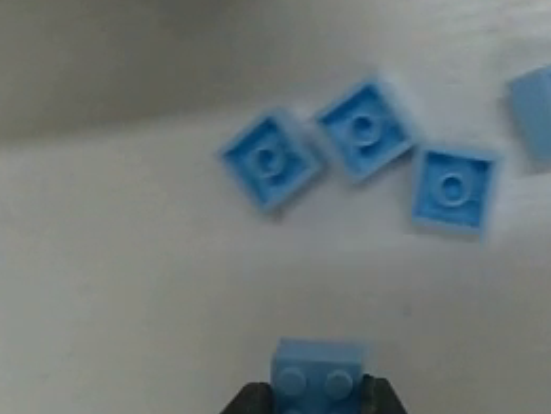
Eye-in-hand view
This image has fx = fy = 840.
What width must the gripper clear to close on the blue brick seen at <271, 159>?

0.7 in

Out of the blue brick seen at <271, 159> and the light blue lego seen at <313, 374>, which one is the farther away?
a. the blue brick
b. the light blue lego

a

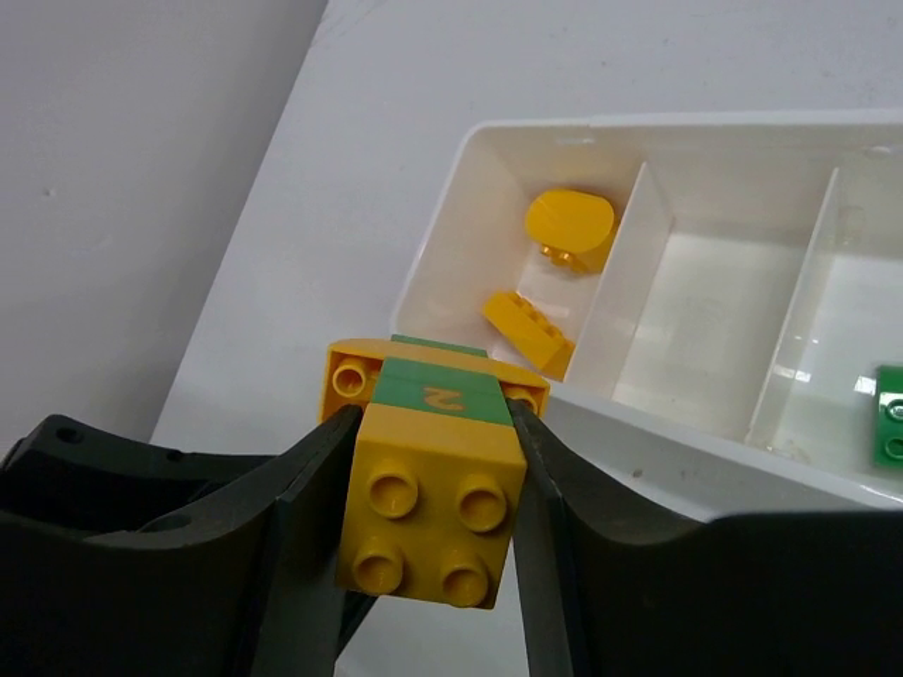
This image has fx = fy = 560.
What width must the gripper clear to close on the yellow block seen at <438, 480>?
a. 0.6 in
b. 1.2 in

b

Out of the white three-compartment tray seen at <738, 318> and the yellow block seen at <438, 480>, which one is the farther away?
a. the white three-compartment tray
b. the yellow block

a

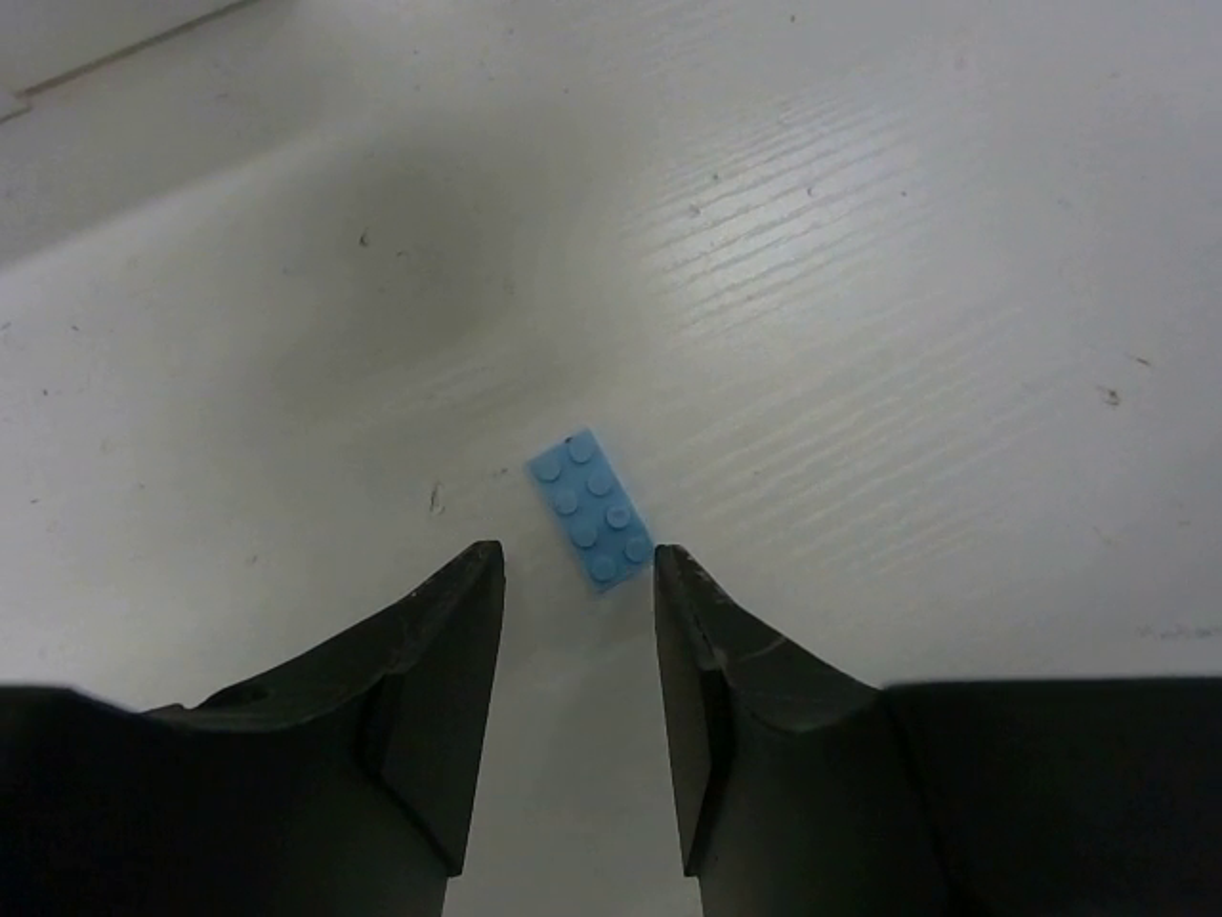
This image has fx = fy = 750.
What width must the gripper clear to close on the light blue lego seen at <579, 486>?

0.6 in

